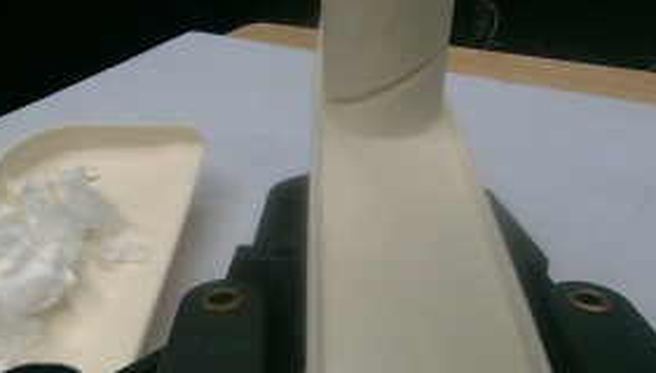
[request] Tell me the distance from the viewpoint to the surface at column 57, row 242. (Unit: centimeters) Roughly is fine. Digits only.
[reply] 23
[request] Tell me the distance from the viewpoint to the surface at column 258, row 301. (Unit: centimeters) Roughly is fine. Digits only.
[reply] 7
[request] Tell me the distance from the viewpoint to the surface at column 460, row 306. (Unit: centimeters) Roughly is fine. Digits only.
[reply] 7
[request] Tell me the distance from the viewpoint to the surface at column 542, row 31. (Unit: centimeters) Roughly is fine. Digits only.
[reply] 181
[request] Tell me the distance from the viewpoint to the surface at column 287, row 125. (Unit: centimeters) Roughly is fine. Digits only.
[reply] 39
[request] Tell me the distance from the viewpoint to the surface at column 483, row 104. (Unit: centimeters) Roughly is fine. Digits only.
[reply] 37
